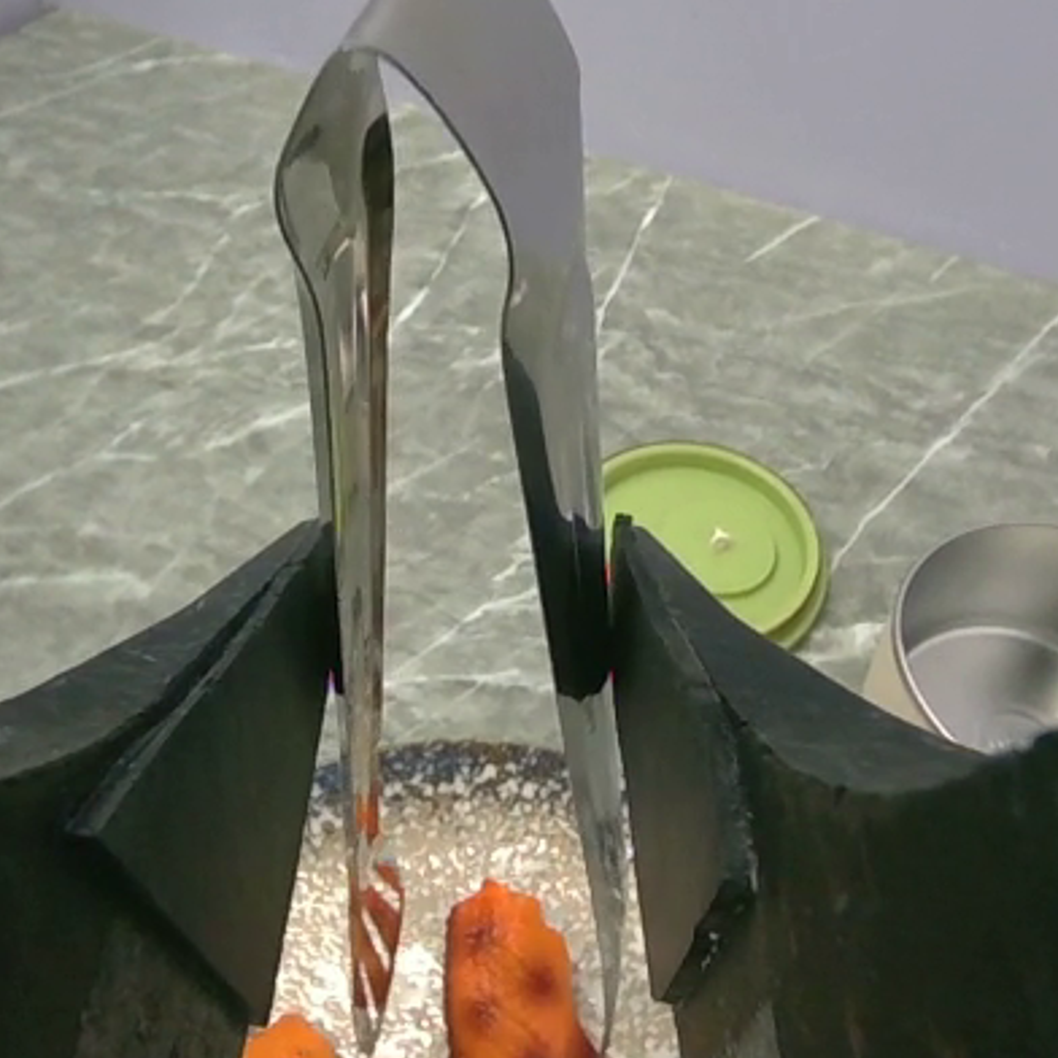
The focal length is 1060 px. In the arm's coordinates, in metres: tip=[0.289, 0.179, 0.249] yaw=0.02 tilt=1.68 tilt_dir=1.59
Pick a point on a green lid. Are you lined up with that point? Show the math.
Green lid: at (721, 511)
Where the gripper would land if lowered straight down: (521, 1026)
Error right in the picture: about 0.084 m
Error up in the picture: about 0.202 m
Picture right, in the arm's axes = (cos(yaw), sin(yaw)) = (cos(0.02), sin(0.02)) = (1.000, 0.020)
Picture up, in the arm's axes = (-sin(yaw), cos(yaw)) = (-0.020, 1.000)
Move = error right * picture right + error up * picture up = 0.084 * (1.000, 0.020) + 0.202 * (-0.020, 1.000) = (0.080, 0.204) m
Target = tip + move = (0.289, 0.179) + (0.080, 0.204) = (0.369, 0.383) m
Length of the move = sqrt(0.080^2 + 0.204^2) = 0.219 m
Lined up (within 0.02 m)? 0.219 >= 0.02, so no
